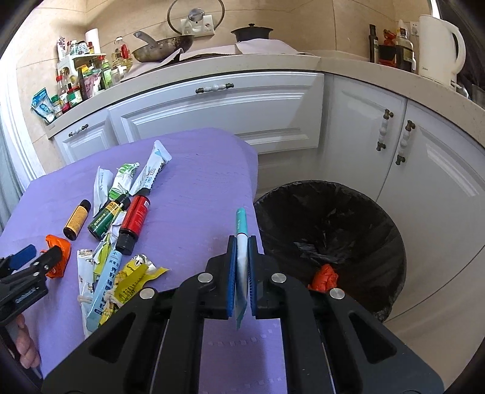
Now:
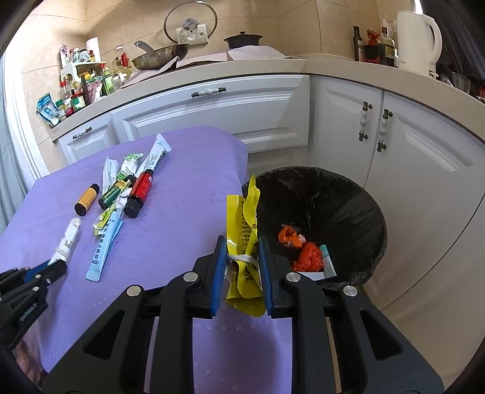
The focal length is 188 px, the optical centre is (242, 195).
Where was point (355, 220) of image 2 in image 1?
[373, 245]
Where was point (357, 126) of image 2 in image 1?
[375, 134]
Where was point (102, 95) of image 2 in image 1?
[100, 88]
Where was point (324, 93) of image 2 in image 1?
[339, 94]
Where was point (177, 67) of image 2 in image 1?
[181, 59]
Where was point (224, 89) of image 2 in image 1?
[232, 86]
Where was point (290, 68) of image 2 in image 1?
[303, 65]
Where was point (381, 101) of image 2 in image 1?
[403, 110]
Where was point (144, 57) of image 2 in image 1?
[145, 49]
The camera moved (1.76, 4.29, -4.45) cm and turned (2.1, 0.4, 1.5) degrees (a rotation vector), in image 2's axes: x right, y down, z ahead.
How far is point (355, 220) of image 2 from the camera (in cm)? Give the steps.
In image 1: (373, 245)
Lens distortion: too large to triangulate
Estimated depth ≈ 29.6 cm
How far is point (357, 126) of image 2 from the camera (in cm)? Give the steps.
In image 1: (375, 134)
Lens distortion: too large to triangulate
Estimated depth ≈ 46.9 cm
